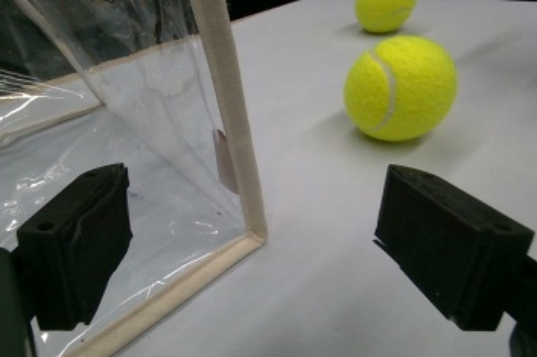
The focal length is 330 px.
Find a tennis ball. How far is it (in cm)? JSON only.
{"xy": [400, 87], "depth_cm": 19.5}
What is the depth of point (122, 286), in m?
0.165
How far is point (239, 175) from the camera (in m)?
0.155
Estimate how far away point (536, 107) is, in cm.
25.2
